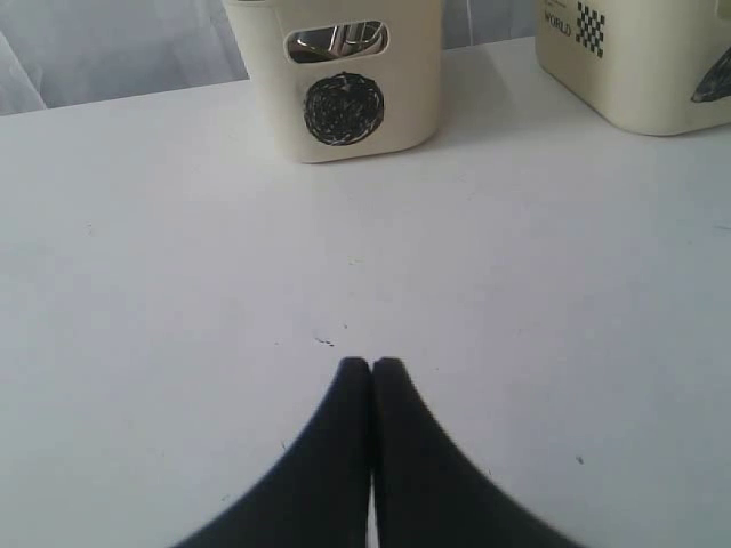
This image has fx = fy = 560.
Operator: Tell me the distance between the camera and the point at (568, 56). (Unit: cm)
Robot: 51.3 cm.
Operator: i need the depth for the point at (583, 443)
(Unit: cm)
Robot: 25.7 cm.
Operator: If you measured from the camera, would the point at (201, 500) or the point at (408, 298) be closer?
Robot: The point at (201, 500).
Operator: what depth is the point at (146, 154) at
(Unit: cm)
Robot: 58.3 cm.
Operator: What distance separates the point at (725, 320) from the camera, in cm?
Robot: 30.4 cm.
